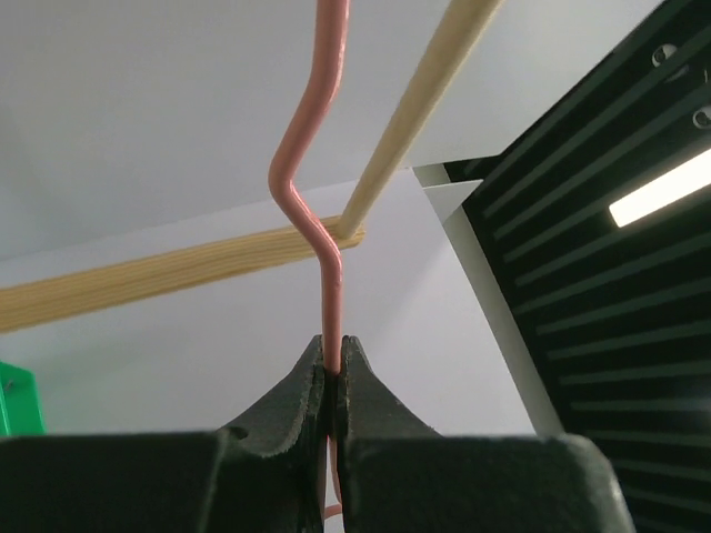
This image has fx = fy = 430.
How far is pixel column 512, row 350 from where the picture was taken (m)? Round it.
2.72 m
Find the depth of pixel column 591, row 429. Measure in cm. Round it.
245 cm
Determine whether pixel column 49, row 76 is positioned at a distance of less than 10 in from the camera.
no
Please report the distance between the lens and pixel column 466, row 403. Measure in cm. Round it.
91 cm
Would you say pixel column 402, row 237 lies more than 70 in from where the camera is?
no
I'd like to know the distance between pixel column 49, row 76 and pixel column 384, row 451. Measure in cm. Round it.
59 cm
